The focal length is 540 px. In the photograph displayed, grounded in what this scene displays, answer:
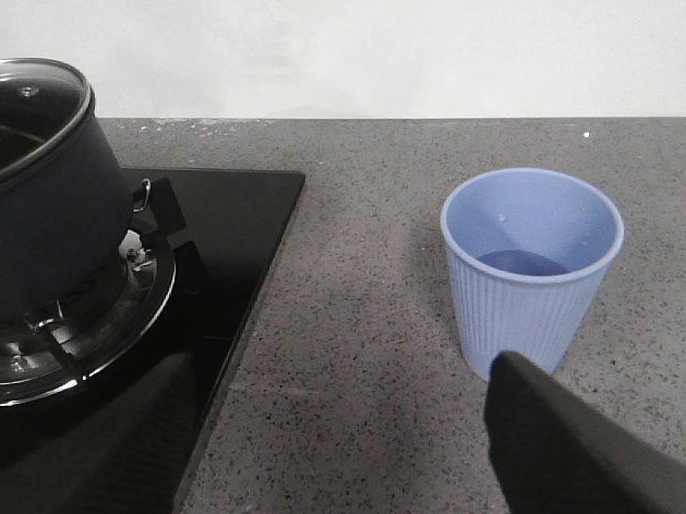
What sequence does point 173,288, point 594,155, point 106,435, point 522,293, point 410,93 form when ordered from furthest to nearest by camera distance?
point 410,93 > point 594,155 > point 173,288 > point 522,293 > point 106,435

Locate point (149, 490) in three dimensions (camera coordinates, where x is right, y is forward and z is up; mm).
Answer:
(-32, 90, -38)

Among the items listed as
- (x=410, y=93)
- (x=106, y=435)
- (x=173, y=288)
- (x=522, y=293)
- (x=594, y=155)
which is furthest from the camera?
(x=410, y=93)

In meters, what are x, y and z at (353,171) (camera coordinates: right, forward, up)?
(0.010, 0.483, 0.077)

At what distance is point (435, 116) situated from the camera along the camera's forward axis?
53.2 cm

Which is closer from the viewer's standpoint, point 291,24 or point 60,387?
point 60,387

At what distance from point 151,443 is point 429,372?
254 mm

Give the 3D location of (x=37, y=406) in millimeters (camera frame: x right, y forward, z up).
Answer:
(-186, 331, -91)

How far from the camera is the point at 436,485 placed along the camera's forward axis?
11.02 inches

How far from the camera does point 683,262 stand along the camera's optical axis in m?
0.366

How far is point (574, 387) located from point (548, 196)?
11.2cm

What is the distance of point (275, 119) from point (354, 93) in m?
0.091

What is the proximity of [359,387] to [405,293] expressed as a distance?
0.263 feet

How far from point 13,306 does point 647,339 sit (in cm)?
36.1

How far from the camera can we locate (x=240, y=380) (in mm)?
338

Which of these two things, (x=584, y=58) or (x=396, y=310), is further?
(x=584, y=58)

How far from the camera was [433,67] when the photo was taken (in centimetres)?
49.6

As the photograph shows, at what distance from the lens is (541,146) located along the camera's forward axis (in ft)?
1.559

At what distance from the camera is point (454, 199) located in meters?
0.272

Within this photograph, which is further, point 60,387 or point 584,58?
point 584,58

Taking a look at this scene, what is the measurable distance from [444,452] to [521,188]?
14.6cm

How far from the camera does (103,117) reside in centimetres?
59.6

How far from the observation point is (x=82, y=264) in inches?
12.26
